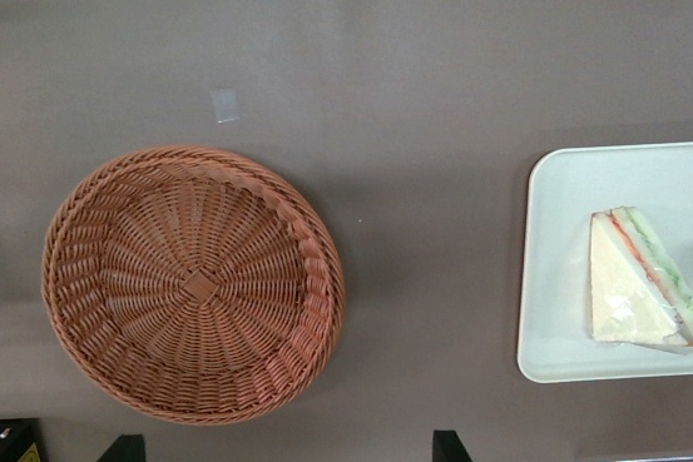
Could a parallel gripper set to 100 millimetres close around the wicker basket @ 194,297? no
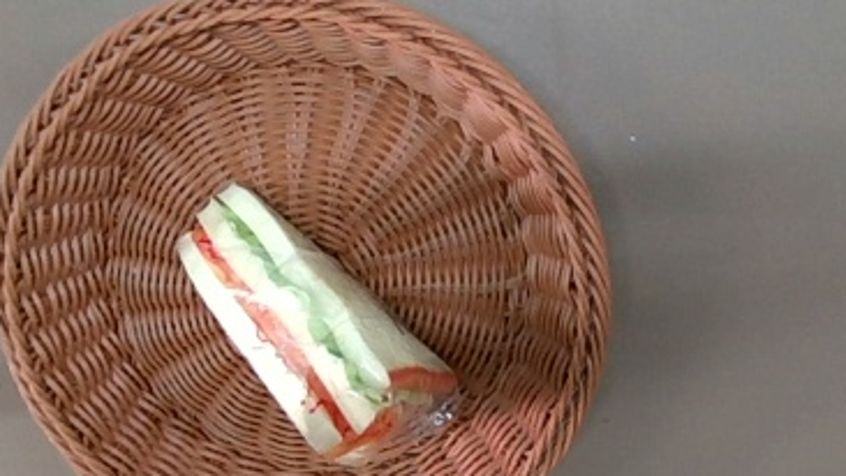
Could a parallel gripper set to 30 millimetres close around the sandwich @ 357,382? no
